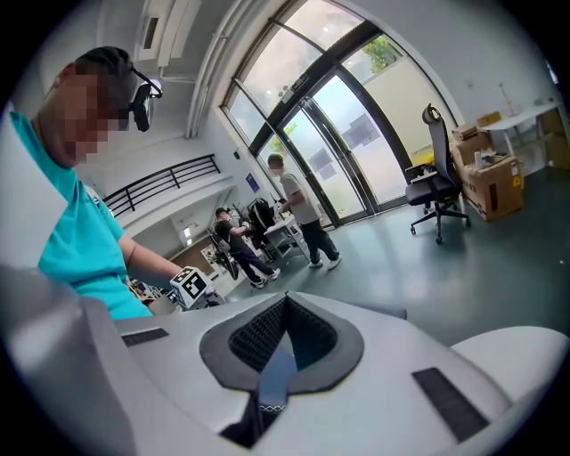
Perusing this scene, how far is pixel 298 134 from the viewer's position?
7.536 feet

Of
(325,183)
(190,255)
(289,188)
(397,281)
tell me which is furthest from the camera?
(190,255)

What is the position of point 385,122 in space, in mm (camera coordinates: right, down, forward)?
(1422, -1512, 1362)

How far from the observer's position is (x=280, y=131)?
245.8 cm

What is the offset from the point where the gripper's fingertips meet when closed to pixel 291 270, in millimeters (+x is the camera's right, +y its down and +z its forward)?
(106, 724, 2251)

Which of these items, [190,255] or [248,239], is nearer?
[248,239]

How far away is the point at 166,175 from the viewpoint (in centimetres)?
284.9

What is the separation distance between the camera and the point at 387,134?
56.66 inches

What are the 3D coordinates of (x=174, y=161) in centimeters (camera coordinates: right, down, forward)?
(-333.1, -196.0, 305.0)

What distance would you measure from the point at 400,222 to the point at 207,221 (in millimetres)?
6643

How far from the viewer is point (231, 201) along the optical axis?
4.485 metres

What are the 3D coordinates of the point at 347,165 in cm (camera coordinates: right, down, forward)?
(106.1, -107.6, 206.9)

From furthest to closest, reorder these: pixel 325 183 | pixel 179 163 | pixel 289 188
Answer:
1. pixel 179 163
2. pixel 325 183
3. pixel 289 188

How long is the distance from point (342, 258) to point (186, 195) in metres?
3.749

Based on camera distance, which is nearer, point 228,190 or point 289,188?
point 289,188

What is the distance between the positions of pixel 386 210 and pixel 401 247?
110.6 cm

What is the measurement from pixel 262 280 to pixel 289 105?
3.421m

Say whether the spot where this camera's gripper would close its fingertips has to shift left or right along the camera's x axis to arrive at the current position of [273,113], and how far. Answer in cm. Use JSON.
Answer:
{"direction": "left", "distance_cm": 24.6}

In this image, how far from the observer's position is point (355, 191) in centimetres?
220.1

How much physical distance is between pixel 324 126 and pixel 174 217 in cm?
466.6

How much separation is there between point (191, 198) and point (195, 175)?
2.920ft

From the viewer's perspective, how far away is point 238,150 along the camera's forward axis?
3018 millimetres

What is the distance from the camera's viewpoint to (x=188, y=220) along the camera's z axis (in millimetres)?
4288

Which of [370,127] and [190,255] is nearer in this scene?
[370,127]

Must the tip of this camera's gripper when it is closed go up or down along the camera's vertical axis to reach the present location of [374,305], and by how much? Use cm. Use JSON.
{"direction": "down", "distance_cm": 58.3}

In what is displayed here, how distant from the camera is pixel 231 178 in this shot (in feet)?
12.373

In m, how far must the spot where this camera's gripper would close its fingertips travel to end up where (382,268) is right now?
1.483
